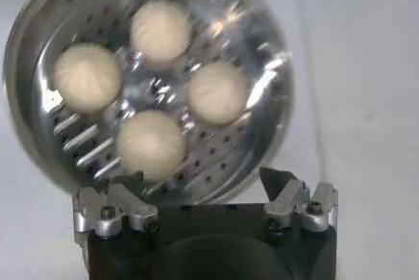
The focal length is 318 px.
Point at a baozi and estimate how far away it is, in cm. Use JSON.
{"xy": [161, 30], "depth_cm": 36.7}
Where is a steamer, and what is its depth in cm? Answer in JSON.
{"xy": [19, 51], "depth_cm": 31.9}
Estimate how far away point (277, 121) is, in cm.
33.9
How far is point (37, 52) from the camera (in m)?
0.363
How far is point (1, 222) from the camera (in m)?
0.451
